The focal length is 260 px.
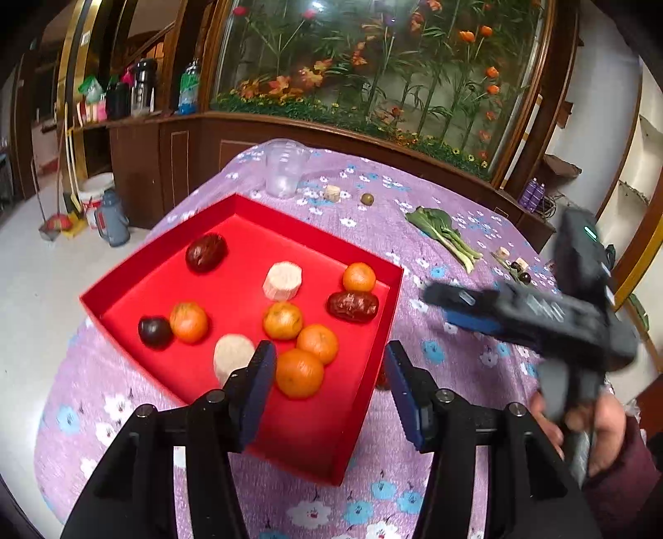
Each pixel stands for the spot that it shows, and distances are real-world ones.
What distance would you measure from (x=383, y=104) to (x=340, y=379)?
4.605ft

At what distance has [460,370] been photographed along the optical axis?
0.234 metres

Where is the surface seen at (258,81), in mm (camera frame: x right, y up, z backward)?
(-379, 1042, -1003)

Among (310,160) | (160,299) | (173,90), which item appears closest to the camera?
(160,299)

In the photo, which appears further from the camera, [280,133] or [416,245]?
[280,133]

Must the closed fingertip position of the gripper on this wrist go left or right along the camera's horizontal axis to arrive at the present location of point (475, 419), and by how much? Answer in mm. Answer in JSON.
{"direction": "right", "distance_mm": 47}

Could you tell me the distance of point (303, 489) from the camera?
0.129 m

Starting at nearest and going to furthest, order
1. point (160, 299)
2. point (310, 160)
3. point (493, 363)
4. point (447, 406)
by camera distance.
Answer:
1. point (447, 406)
2. point (160, 299)
3. point (493, 363)
4. point (310, 160)

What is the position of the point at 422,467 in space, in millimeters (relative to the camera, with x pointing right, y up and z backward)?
(72, -149, -152)

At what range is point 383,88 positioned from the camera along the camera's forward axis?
1.057 metres

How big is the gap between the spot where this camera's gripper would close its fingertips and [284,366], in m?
0.053

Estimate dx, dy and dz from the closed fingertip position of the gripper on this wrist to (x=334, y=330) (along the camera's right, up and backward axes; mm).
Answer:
(4, -13, -104)

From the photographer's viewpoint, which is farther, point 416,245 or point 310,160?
point 310,160

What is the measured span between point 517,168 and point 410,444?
1886 millimetres

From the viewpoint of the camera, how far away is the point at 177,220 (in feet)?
0.968

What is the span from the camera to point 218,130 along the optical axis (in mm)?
1112

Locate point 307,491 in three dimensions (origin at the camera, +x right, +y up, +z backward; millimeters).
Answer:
(-16, -143, -128)

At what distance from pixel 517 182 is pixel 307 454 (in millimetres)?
1907

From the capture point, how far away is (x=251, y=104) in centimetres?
107.1

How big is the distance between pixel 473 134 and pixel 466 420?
5.463 ft

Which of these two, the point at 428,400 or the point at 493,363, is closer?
the point at 428,400

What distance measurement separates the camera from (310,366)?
0.553 ft

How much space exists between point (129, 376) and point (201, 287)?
0.366ft

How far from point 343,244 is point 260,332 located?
140 mm

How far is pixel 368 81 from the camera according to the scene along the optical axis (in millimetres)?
1028

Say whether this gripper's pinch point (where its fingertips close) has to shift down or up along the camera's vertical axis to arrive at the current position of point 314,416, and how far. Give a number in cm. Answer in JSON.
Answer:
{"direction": "down", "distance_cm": 6.7}

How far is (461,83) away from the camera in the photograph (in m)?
0.977
